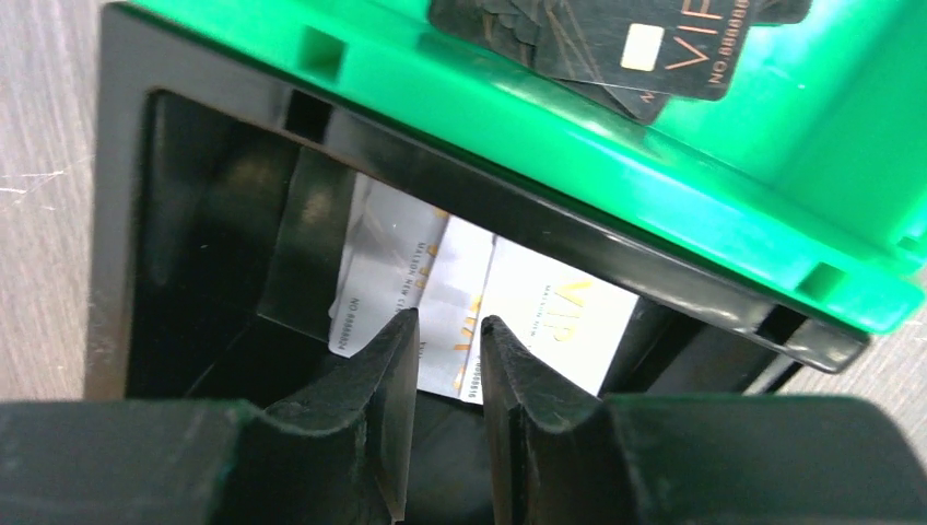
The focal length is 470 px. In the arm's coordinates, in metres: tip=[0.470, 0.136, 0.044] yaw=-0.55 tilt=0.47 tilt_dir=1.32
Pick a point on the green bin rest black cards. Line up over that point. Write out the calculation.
Green bin rest black cards: at (612, 44)
Going straight down, the gripper lands at: (458, 293)
Offset right in the picture ≈ 0.043 m
Offset up in the picture ≈ 0.081 m
Picture right, in the arm's axes = (cos(yaw), sin(yaw)) = (cos(-0.55), sin(-0.55)) = (0.853, -0.523)
Picture up, in the arm's axes = (-sin(yaw), cos(yaw)) = (0.523, 0.853)
Move = offset right × picture right + offset up × picture up = 0.043 × (0.853, -0.523) + 0.081 × (0.523, 0.853) = (0.079, 0.047) m
Target = tip + move = (0.470, 0.136) + (0.079, 0.047) = (0.549, 0.183) m
Length of the move = √(0.079² + 0.047²) = 0.092 m
Lined up before the move (within 0.02 m)? 0.092 ≥ 0.02, so no
